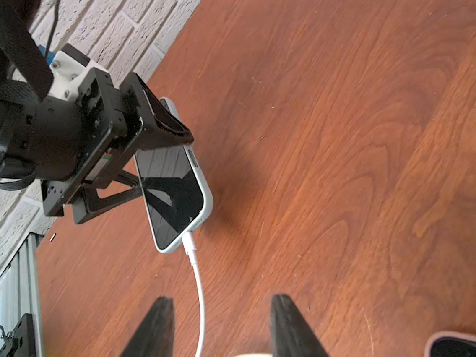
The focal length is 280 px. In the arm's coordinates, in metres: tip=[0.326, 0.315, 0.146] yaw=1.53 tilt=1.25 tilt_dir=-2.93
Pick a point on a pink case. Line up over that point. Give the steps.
Pink case: at (474, 339)
Where the gripper would land: (354, 356)
Offset right in the picture ≈ 0.063 m
Offset up in the picture ≈ 0.003 m
Picture right, in the arm's axes = (cos(yaw), sin(yaw)) = (cos(1.53), sin(1.53)) = (0.041, 0.999)
Picture up, in the arm's axes = (-sin(yaw), cos(yaw)) = (-0.999, 0.041)
Move = offset right * picture right + offset up * picture up = 0.063 * (0.041, 0.999) + 0.003 * (-0.999, 0.041) = (0.000, 0.063) m
Goal = tip + move = (0.326, 0.315) + (0.000, 0.063) = (0.326, 0.378) m
Length of the move = sqrt(0.000^2 + 0.063^2) = 0.063 m
Lined up to begin with (within 0.02 m)? 0.063 >= 0.02, so no
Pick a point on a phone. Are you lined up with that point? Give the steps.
Phone: at (178, 199)
Where the gripper would land: (354, 356)
Offset right in the picture ≈ -0.112 m
Offset up in the picture ≈ 0.117 m
Picture right, in the arm's axes = (cos(yaw), sin(yaw)) = (cos(1.53), sin(1.53)) = (0.041, 0.999)
Picture up, in the arm's axes = (-sin(yaw), cos(yaw)) = (-0.999, 0.041)
Move = offset right * picture right + offset up * picture up = -0.112 * (0.041, 0.999) + 0.117 * (-0.999, 0.041) = (-0.121, -0.107) m
Goal = tip + move = (0.326, 0.315) + (-0.121, -0.107) = (0.205, 0.208) m
Length of the move = sqrt((-0.121)^2 + (-0.107)^2) = 0.162 m
Lined up (within 0.02 m)? 0.162 >= 0.02, so no
